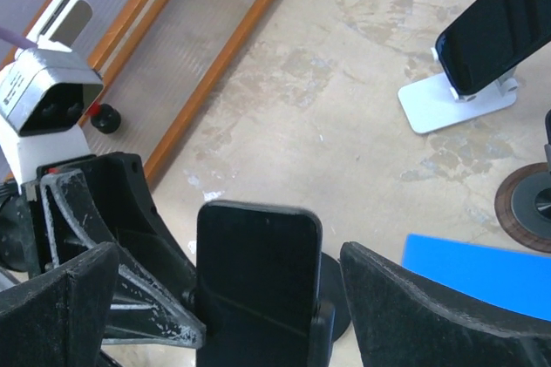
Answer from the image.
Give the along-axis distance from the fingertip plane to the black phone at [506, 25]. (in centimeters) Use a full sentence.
Along the tool axis, the black phone at [506, 25] sits beyond the tool tip by 25.2 cm.

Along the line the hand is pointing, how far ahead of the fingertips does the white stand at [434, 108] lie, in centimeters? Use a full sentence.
The along-axis distance from the fingertips to the white stand at [434, 108] works out to 28.1 cm.

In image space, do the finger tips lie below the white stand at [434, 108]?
Yes.

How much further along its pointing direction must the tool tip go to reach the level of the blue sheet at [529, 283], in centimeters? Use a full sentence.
Ignoring sideways offset, the blue sheet is ahead of the fingertips along the gripper's axis by 9.0 cm.

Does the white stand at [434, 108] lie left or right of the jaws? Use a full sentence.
The lateral correction needed for the white stand at [434, 108] is to the right.

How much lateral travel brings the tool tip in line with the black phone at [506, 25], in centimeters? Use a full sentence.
Measured left/right from the fingertips, the black phone at [506, 25] sits 24.3 cm right.

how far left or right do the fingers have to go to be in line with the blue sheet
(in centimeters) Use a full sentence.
Seen from the wrist camera, the blue sheet is offset from the fingertips by 29.0 cm right.

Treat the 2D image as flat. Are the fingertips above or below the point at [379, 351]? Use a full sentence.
The fingertips appear above the point at [379, 351] in the 2D image.

